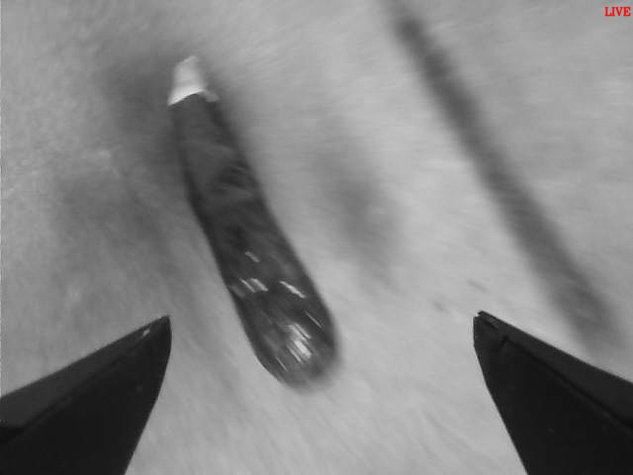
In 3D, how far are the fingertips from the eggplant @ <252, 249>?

7.8 centimetres

